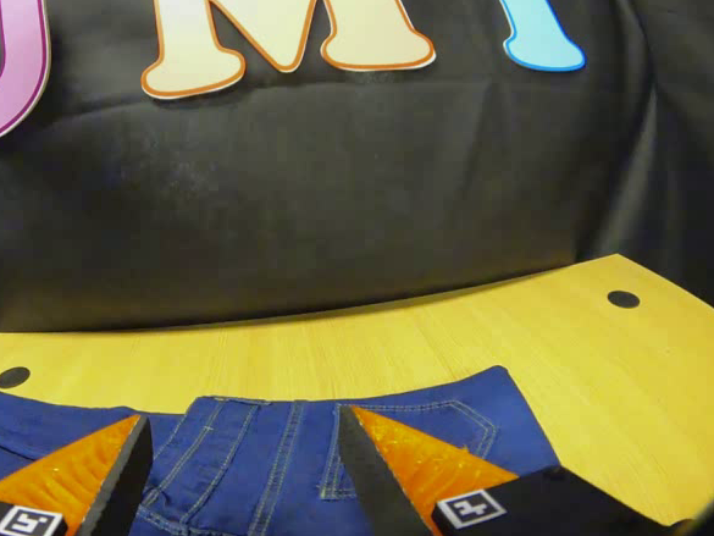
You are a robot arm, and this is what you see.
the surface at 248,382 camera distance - 390 millimetres
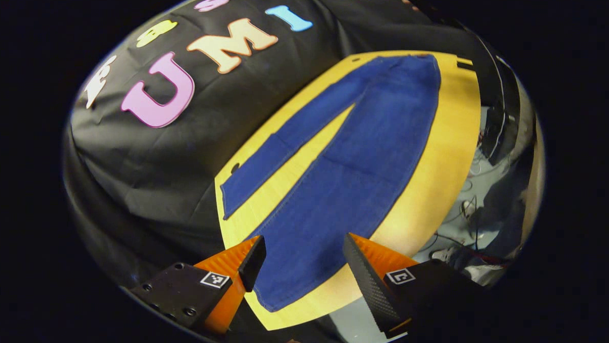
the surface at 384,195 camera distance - 214 millimetres
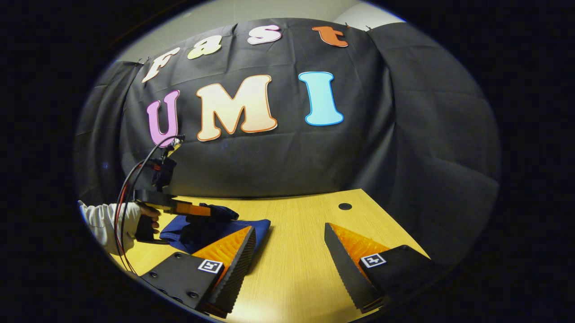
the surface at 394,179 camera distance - 693 millimetres
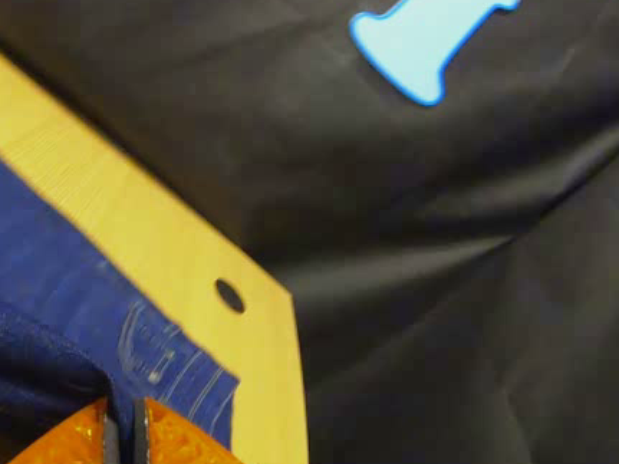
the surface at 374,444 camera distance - 758 millimetres
